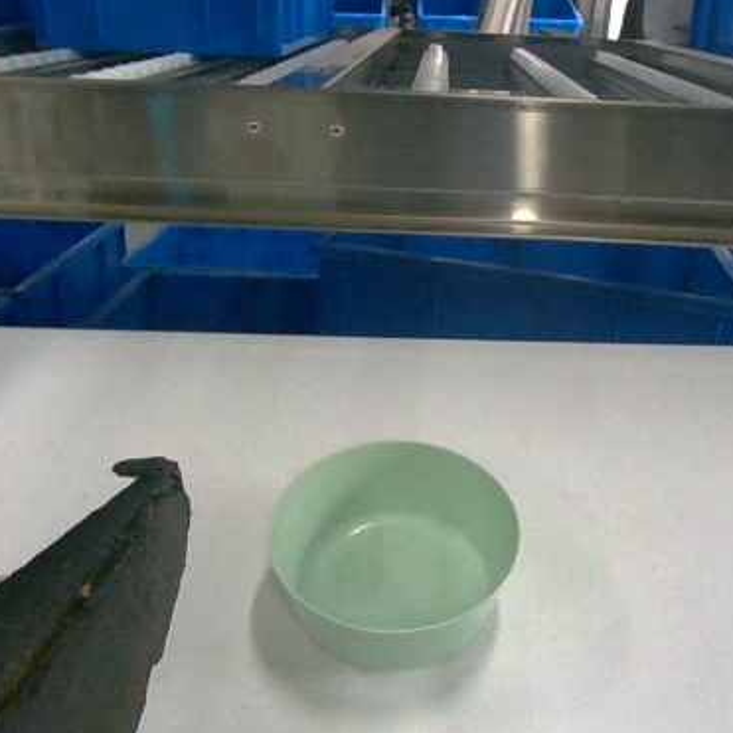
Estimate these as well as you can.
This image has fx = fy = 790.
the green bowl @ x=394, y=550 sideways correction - left by 0.040 metres
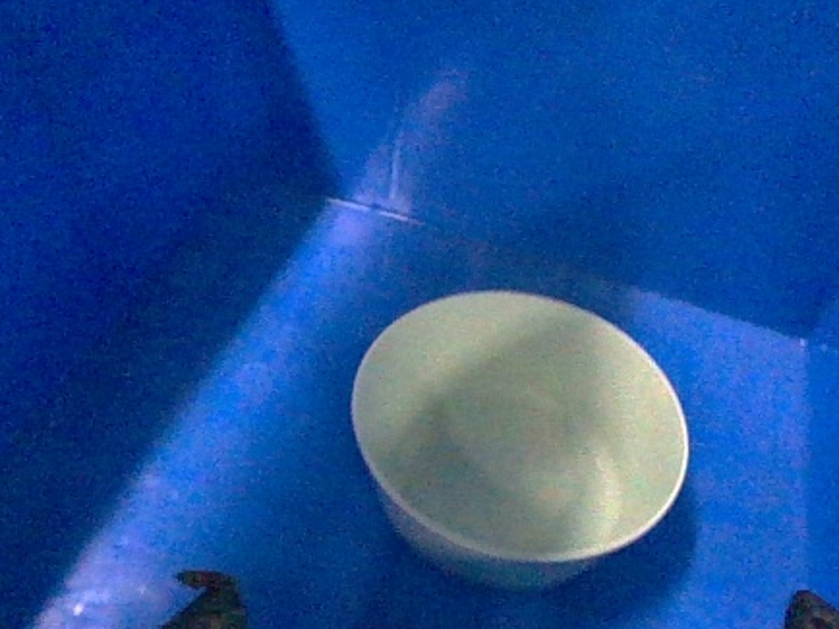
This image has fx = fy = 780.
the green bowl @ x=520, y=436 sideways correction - right by 0.021 metres
